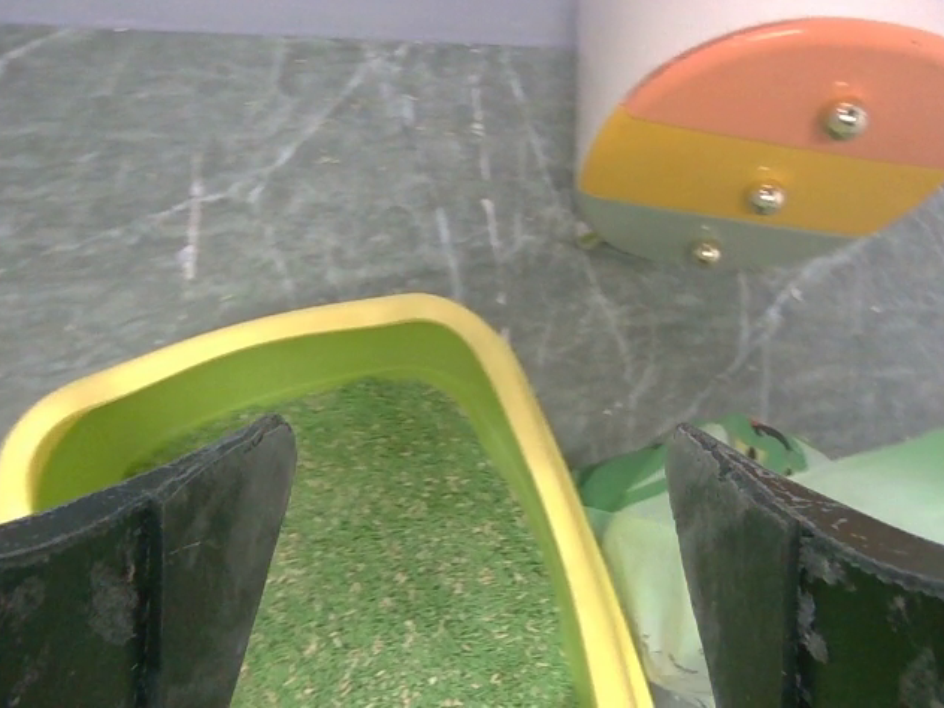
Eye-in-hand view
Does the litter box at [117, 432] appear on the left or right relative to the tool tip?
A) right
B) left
B
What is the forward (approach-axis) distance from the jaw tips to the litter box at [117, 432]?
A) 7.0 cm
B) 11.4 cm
B
